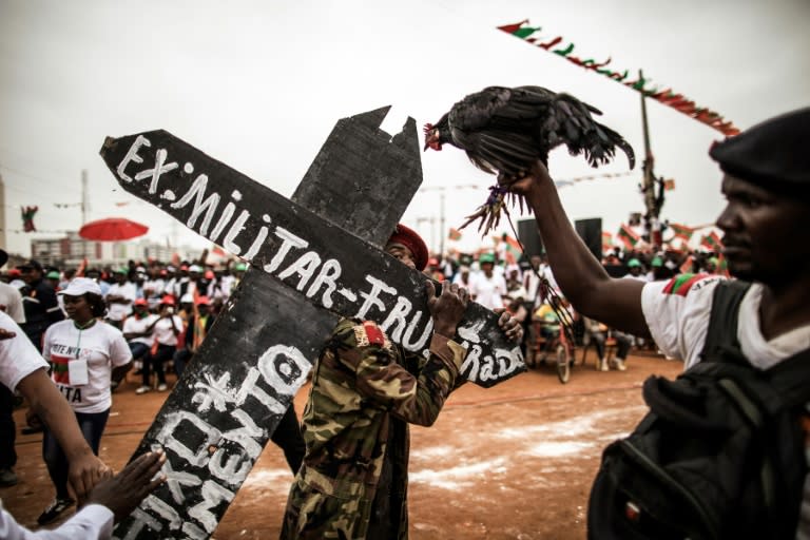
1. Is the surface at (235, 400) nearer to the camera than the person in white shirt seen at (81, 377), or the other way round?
surface at (235, 400)
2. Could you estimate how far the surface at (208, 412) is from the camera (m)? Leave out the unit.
1.58
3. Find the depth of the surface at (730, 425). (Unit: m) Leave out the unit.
1.09
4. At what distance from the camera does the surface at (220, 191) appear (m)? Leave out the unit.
1.63
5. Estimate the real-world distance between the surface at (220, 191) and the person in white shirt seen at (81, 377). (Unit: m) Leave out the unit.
2.59
